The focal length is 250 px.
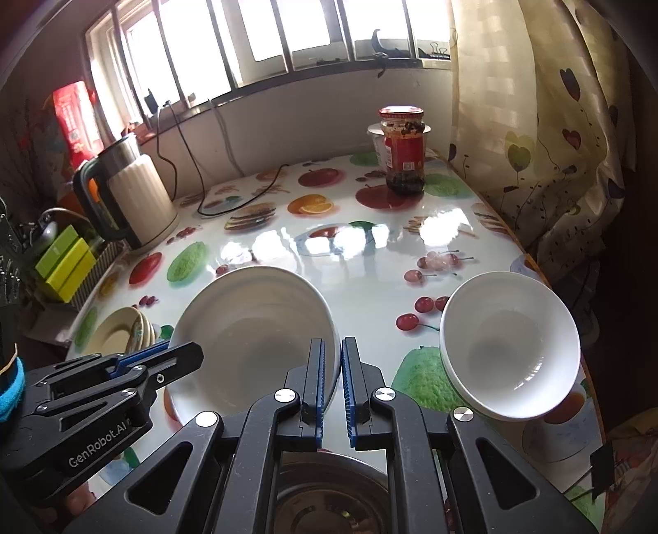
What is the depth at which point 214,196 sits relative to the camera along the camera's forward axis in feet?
1.718

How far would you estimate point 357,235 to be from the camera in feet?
1.048

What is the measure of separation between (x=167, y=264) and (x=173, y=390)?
0.319 m

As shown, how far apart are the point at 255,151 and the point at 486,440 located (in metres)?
0.652

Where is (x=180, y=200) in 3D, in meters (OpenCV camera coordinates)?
(-0.402, -0.213, 0.578)

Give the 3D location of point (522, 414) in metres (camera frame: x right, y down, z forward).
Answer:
(0.109, 0.076, 0.096)

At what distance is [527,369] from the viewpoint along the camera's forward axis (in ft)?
0.463

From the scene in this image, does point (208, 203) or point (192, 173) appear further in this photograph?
point (192, 173)

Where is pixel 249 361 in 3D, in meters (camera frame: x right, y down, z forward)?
(-0.051, 0.053, 0.152)

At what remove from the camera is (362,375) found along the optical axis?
90mm

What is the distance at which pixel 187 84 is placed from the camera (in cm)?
41.5

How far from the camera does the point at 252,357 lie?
0.153 meters

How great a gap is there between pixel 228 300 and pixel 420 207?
294 millimetres

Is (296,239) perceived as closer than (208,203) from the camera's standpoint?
Yes

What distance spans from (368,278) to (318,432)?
209 mm

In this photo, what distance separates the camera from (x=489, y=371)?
16.3 centimetres

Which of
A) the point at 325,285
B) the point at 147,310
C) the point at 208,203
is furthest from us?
the point at 208,203

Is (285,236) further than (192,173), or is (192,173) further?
(192,173)

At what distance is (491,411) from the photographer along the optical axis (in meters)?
0.102

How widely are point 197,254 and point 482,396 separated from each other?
1.350 feet

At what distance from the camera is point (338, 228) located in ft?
1.111

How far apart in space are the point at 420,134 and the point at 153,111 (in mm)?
668

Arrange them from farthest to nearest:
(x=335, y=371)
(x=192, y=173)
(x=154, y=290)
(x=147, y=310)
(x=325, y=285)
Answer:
(x=192, y=173)
(x=154, y=290)
(x=147, y=310)
(x=325, y=285)
(x=335, y=371)
